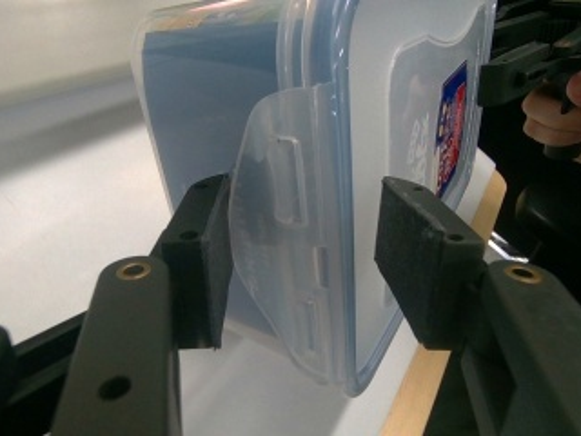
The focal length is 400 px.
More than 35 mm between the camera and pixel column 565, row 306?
yes
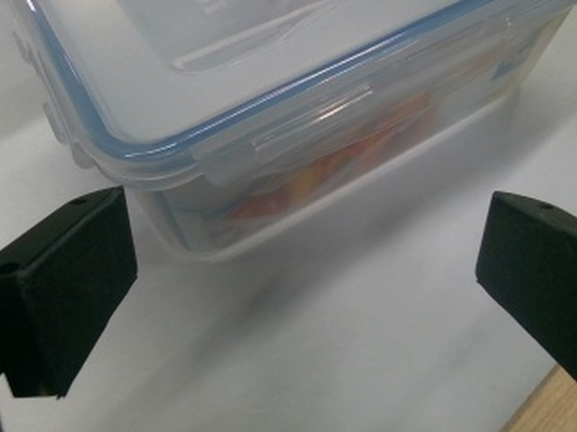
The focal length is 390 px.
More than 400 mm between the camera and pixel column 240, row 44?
no
